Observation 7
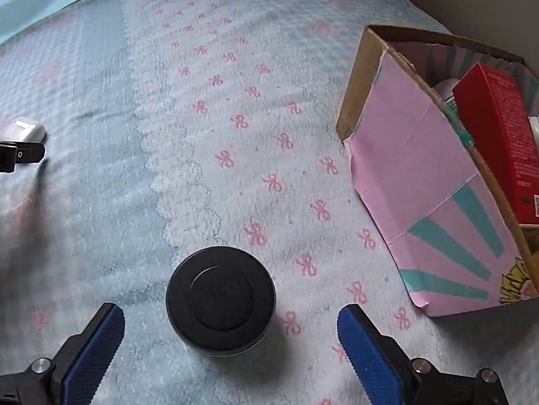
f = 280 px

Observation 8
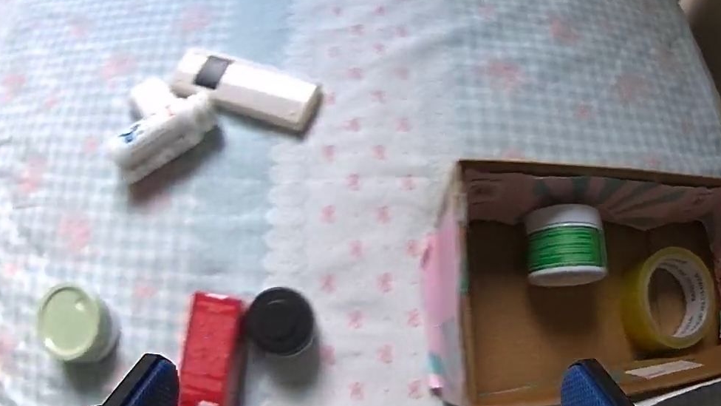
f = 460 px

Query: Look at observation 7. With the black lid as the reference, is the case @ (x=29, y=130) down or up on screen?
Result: up
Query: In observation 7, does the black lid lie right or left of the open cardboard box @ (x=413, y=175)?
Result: left
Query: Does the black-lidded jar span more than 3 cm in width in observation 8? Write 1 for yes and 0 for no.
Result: 1
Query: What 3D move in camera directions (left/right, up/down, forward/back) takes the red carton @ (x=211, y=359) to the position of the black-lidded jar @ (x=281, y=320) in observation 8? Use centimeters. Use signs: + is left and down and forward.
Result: [-5.6, -3.2, +1.0]
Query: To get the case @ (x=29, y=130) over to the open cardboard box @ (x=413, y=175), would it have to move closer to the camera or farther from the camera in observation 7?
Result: closer
